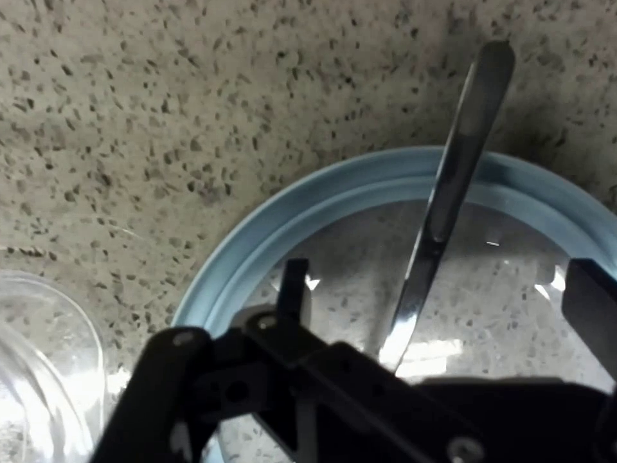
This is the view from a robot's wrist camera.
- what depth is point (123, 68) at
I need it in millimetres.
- about 159 millimeters
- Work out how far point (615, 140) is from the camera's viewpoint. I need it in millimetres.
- about 161 millimeters
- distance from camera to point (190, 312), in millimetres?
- about 169 millimeters
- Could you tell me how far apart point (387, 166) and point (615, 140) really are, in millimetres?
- about 84 millimeters
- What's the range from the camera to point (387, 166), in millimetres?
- about 158 millimeters
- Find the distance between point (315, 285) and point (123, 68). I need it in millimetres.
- about 96 millimeters
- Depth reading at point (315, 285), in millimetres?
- about 170 millimeters
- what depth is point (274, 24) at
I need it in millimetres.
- about 157 millimeters
